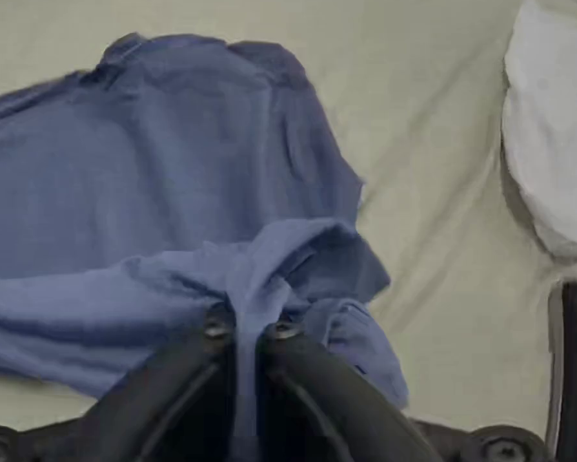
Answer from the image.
1. Estimate the camera's range to the surface at x=459, y=402. Answer in millimetres.
204
2. Of the two, the surface at x=22, y=369 and the surface at x=253, y=178, which is closest to the camera?
surface at x=22, y=369
3. At what distance from the camera does the surface at x=486, y=398 appear in millimetres?
203
